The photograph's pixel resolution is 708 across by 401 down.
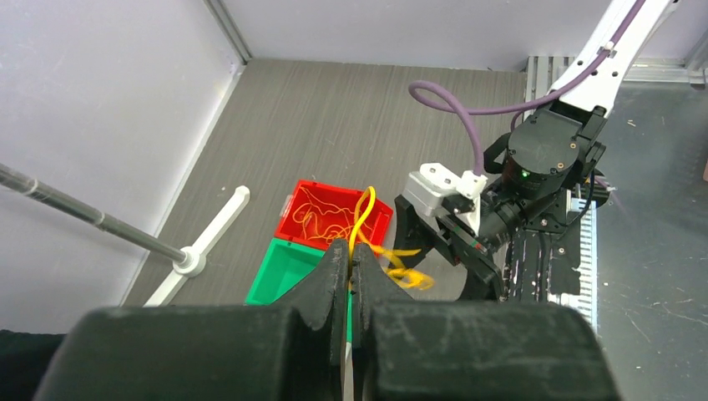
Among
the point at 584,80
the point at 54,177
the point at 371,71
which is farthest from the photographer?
the point at 371,71

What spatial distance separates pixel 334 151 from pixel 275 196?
15.9 centimetres

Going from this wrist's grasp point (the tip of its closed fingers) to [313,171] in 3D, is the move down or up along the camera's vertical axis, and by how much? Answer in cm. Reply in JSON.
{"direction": "up", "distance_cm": 8.5}

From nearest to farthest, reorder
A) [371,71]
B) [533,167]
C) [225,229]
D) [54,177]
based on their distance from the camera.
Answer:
[533,167], [54,177], [225,229], [371,71]

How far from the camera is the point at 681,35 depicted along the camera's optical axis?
66.0cm

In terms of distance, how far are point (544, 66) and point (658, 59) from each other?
20.2 cm

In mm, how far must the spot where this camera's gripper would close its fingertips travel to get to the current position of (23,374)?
339

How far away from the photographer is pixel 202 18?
84.2 cm

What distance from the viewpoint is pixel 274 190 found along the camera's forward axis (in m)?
0.776

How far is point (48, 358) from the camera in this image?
0.305 metres

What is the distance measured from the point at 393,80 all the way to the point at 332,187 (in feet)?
1.134

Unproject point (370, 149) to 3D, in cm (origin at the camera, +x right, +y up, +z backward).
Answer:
(3.5, 11.3, -77.2)

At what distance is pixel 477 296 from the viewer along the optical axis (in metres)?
0.327

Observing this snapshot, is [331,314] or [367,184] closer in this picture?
[331,314]

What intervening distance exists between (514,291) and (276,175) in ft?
1.711

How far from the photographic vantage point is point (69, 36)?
0.587 m

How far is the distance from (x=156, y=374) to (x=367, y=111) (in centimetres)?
82.1

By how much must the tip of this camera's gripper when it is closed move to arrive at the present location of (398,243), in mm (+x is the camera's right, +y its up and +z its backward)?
(53, -28, -258)

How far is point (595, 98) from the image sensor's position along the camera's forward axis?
35.0cm

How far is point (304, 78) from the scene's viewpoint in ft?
2.976

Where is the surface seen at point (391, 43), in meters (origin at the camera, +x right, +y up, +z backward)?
(0.087, 0.370, -0.838)

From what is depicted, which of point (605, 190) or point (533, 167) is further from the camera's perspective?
point (605, 190)

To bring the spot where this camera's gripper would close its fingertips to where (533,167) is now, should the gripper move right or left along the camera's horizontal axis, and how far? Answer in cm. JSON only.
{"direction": "right", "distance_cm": 15.3}

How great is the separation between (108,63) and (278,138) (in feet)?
1.140

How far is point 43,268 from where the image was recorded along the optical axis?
605 millimetres

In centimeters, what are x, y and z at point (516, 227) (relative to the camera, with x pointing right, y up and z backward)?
(16.4, -2.5, -36.4)
